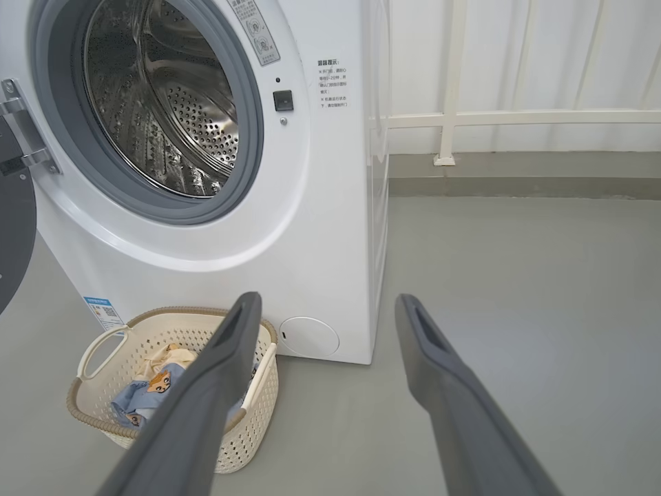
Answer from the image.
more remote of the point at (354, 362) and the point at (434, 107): The point at (434, 107).
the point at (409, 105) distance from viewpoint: 114.0 cm.
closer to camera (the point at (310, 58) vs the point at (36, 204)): The point at (310, 58).
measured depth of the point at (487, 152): 125.0 cm.
